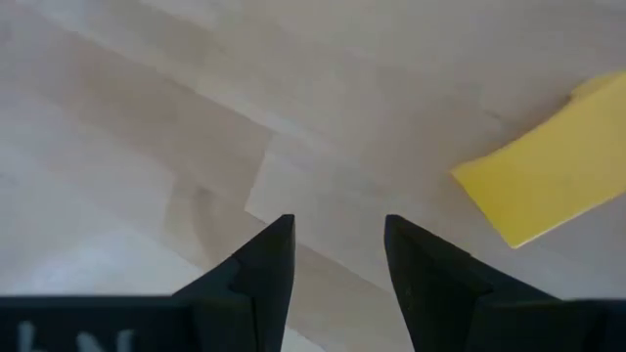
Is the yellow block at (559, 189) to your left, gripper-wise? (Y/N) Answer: N
